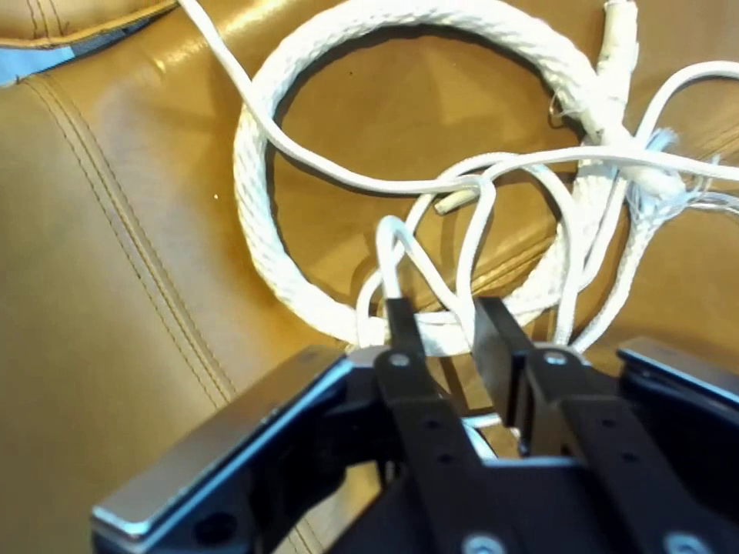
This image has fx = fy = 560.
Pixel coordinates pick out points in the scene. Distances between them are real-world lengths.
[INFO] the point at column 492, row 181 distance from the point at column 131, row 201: 18.3 centimetres
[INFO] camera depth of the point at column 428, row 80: 29.5 centimetres
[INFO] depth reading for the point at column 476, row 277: 30.4 centimetres
